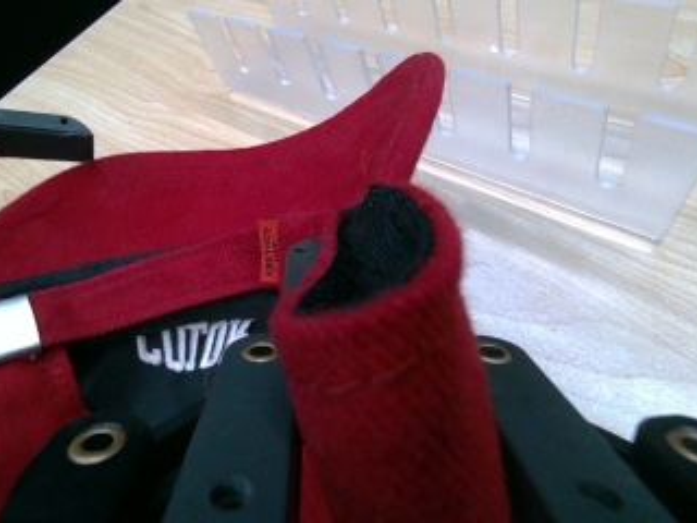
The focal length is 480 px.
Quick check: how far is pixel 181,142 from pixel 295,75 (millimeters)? approx 104 mm
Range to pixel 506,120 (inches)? Around 8.5 in.
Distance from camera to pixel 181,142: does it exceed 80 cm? no
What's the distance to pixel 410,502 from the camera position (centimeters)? Looks like 5.4 cm.
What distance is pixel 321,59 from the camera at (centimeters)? That's 26.2 cm.
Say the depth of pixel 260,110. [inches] I'd say 13.1 in.
